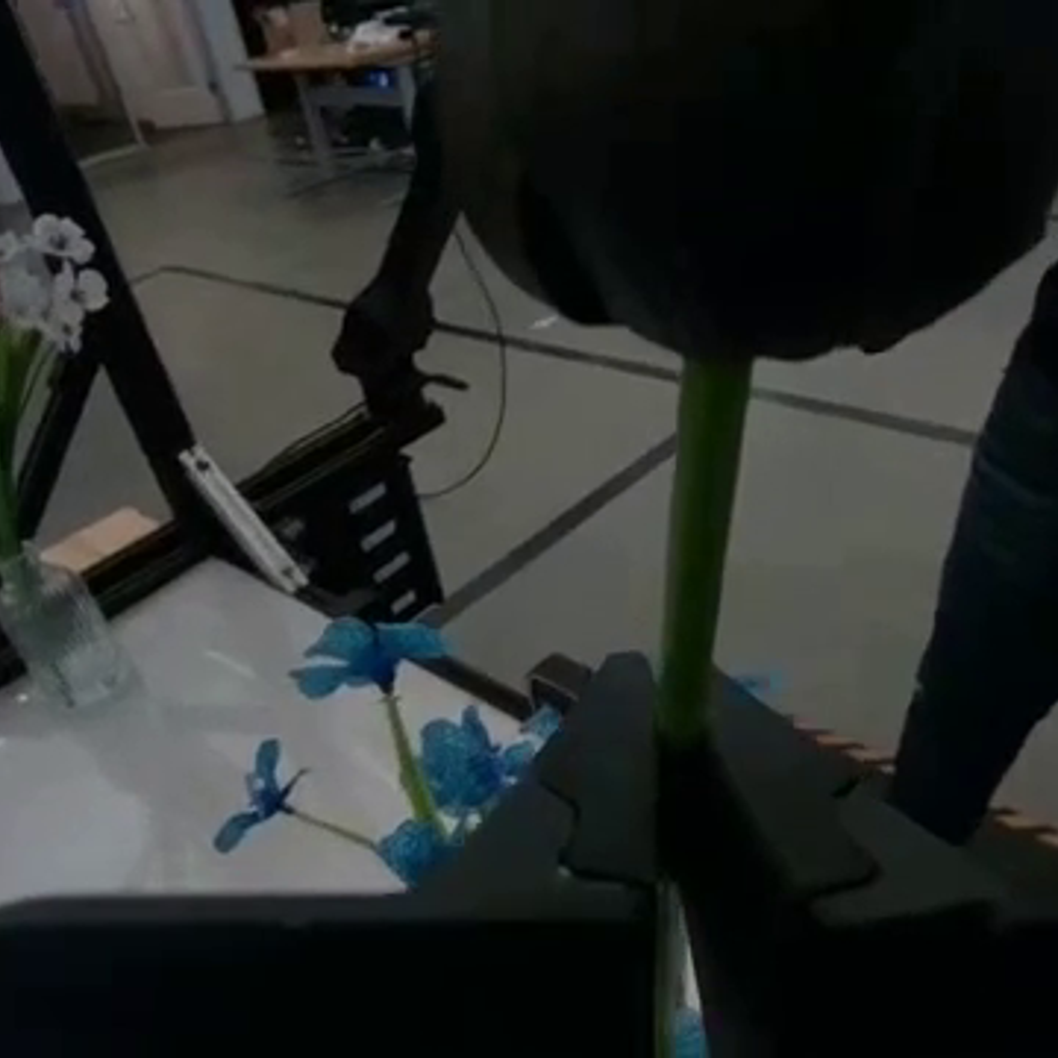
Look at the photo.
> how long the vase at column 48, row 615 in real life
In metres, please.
The overall length of the vase at column 48, row 615 works out to 0.127 m.
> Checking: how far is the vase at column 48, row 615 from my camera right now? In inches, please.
From the viewpoint of this photo, the vase at column 48, row 615 is 26.6 in away.
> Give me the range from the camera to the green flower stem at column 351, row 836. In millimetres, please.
Seen from the camera, the green flower stem at column 351, row 836 lies at a depth of 559 mm.
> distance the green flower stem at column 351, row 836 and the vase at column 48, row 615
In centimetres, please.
The estimated distance from the vase at column 48, row 615 to the green flower stem at column 351, row 836 is 29.8 cm.
